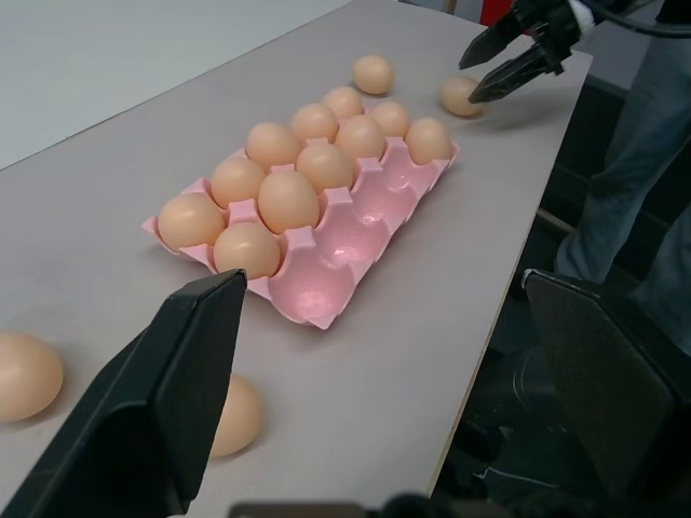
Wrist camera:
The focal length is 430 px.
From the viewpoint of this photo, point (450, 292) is 0.284 m away.
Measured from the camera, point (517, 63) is 0.388 m away.
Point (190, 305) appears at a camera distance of 0.074 m.
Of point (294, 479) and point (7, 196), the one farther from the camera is point (7, 196).
